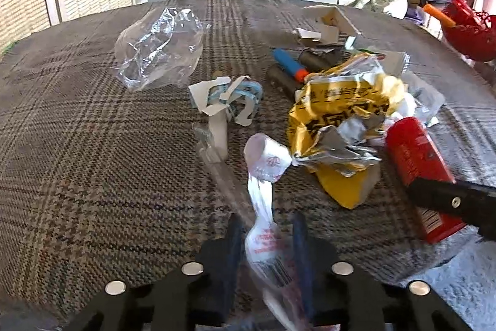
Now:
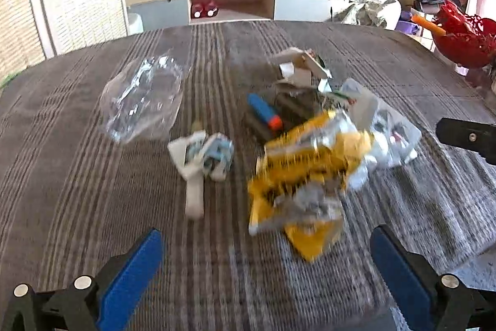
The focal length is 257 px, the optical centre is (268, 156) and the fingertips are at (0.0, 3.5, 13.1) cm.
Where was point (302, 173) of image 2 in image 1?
[344, 107]
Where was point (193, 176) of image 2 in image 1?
[217, 118]
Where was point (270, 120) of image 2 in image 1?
[296, 73]
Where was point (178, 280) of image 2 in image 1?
[197, 227]
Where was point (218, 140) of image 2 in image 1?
[246, 81]
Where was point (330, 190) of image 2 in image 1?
[370, 128]
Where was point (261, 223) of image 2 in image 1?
[302, 155]
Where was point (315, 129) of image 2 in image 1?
[355, 66]
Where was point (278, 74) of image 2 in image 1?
[297, 40]
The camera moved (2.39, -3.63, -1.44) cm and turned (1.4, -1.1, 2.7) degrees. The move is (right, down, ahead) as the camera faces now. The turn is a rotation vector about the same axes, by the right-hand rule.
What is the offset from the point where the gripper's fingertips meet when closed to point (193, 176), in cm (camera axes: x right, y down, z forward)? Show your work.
Match in image 1: (217, 118)
Lens distortion: small
Corrected for the turn = (217, 118) rotated by (-1.4, 1.1, -2.7) degrees = (221, 127)
Parallax in y = 127 - 176 = -49 px
Pixels from centre = 127 - 156 = -29 px
Depth = (focal length · move down - pixels from centre · move ahead) / parallax = (257 · (-3.63) - (-29) · (-1.44)) / (-49) = (-932.91 - 41.76) / (-49) = -974.67 / (-49) = 19.9 cm
Right of the camera ≈ -6.0 cm
Down from the camera ≈ 1.6 cm
From the fingertips = (right, down, depth) - fingertips = (-6.0, 1.6, 19.9) - (0.0, 3.5, 13.1) = (-6.0, -1.9, 6.8) cm
Would closing now pinch that exact spot? no
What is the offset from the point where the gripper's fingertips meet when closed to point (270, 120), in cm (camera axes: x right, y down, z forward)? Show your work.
Match in image 1: (296, 73)
Lens distortion: too large to triangulate
Estimated depth ≈ 23.0 cm
Right of the camera = (x - centre x) · depth / focal length = (270 - 268) · 23.0 / 257 = 0.2 cm
Down from the camera = (y - centre y) · depth / focal length = (120 - 156) · 23.0 / 257 = -3.2 cm
From the fingertips = (right, down, depth) - fingertips = (0.2, -3.2, 23.0) - (0.0, 3.5, 13.1) = (0.2, -6.7, 9.9) cm
Would closing now pinch that exact spot? no
